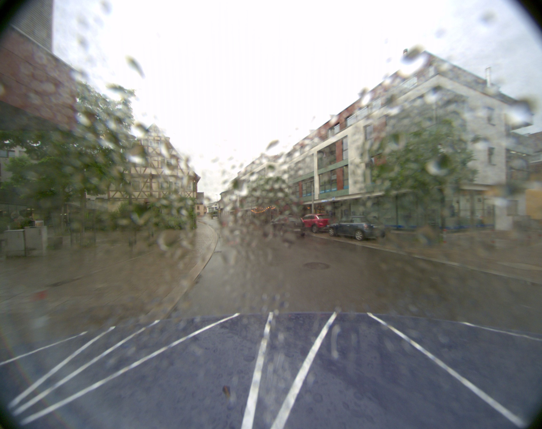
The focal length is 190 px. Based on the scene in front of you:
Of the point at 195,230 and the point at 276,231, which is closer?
the point at 276,231

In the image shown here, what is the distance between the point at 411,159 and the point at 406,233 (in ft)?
24.6

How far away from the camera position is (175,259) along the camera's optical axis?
24.3 feet

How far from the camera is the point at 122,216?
68.5 ft

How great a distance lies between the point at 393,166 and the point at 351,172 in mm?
6348

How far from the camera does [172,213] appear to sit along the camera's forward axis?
2180 centimetres

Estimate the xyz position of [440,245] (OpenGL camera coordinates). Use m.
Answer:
(8.54, -1.45, -9.64)

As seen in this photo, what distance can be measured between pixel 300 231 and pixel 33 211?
165 ft

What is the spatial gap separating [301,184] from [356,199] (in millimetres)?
9605

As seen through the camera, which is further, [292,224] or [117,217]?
[117,217]

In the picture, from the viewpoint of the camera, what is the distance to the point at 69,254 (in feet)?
26.3

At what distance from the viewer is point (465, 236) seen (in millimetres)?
12326

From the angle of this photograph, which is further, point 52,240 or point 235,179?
point 235,179

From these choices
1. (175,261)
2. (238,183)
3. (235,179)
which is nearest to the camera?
(175,261)

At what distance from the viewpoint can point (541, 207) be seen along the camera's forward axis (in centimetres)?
2155

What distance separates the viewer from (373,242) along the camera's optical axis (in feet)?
35.3

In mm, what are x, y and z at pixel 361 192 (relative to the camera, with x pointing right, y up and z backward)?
(8039, 2133, -17023)

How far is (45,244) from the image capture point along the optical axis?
7183mm

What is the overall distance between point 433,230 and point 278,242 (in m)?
8.42

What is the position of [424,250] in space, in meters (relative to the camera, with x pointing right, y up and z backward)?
(7.00, -1.54, -8.74)

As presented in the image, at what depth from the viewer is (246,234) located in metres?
15.8

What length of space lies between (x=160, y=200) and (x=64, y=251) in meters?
17.2

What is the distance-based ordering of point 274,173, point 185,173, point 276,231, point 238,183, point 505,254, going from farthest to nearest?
1. point 238,183
2. point 274,173
3. point 185,173
4. point 276,231
5. point 505,254
